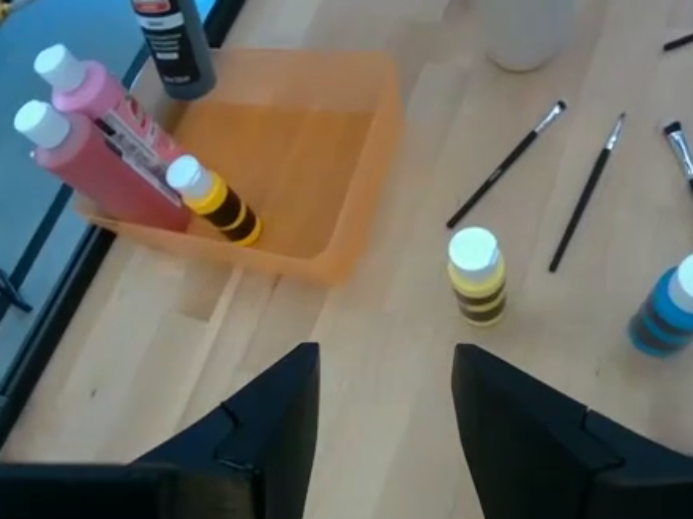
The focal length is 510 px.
**Question:** Reading the image from left to right, which do you come to first, the yellow bottle at (477, 275) or the blue bottle at (685, 298)?
**Answer:** the yellow bottle

**Question:** Poking the yellow bottle at (477, 275) so it moves toward the image's vertical centre line: right or left side?
**Answer:** right

